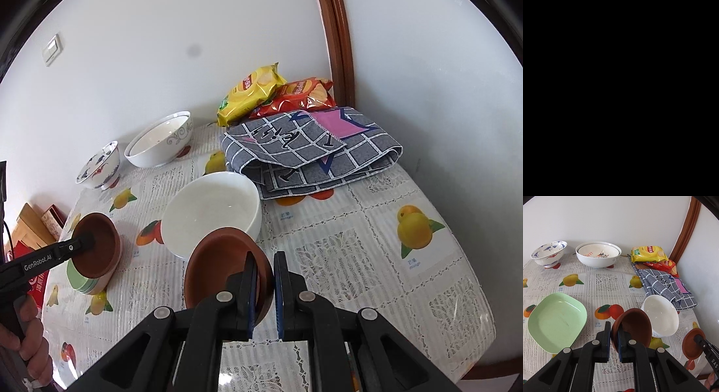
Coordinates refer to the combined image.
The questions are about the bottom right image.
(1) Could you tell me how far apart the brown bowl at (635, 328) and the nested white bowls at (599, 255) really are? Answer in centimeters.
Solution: Approx. 39.2 centimeters.
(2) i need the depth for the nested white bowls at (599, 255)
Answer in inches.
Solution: Approx. 16.4 inches.
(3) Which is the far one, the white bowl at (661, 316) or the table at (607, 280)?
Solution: The table.
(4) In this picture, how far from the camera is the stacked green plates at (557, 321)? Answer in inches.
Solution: Approx. 7.2 inches.
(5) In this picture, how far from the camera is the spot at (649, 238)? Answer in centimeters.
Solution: Approx. 47.8 centimeters.
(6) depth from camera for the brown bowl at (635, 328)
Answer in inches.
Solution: Approx. 5.2 inches.
